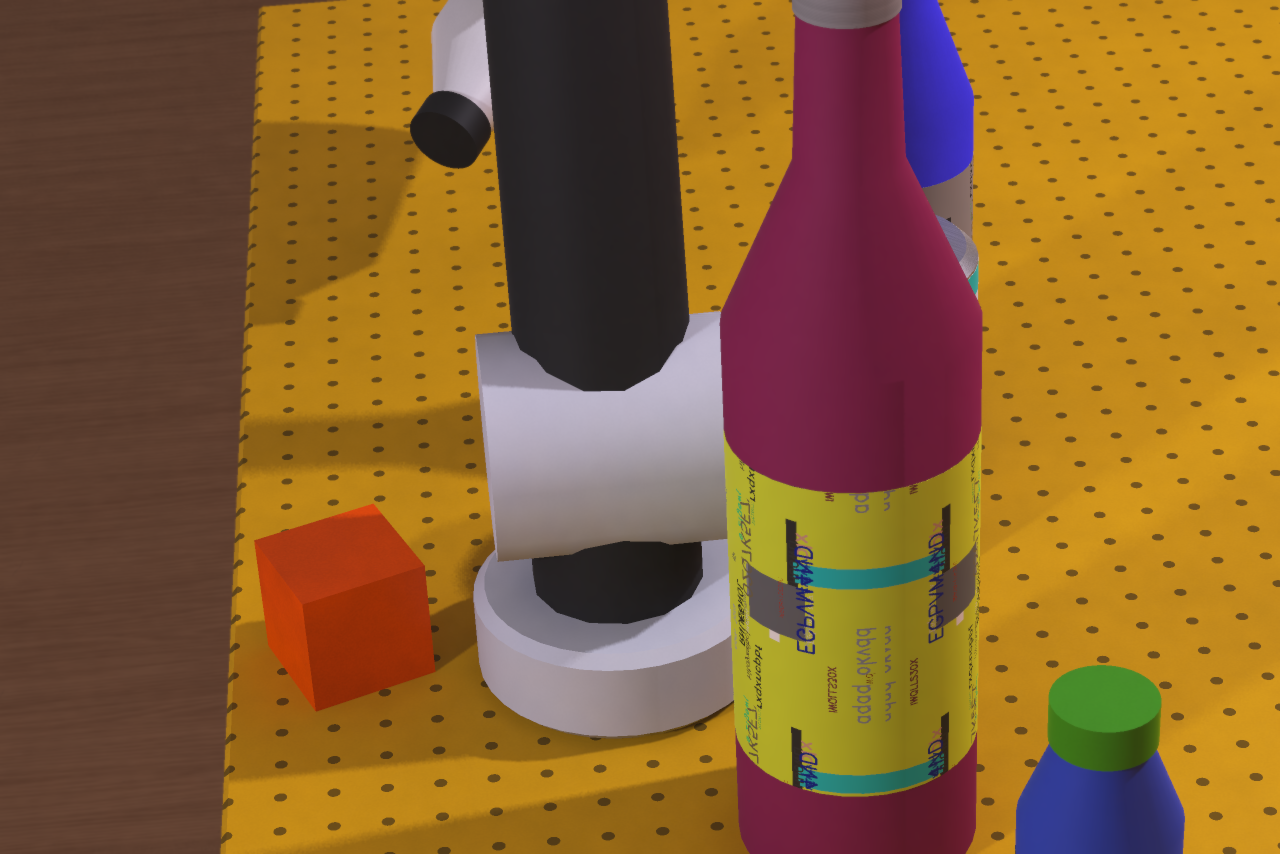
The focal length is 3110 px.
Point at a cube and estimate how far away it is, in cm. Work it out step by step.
Location: (345, 606)
Endpoints: (320, 520), (373, 692)
Size in the image = sqrt((373 - 320)**2 + (692 - 520)**2) = 180 px
Physical size ~ 6.3 cm
Depth = focal length * physical size / size in the image = 3110 * 6.3 / 180 = 108.8 cm
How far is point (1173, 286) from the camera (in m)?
1.281
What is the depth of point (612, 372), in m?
0.994
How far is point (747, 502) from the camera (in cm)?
90.9
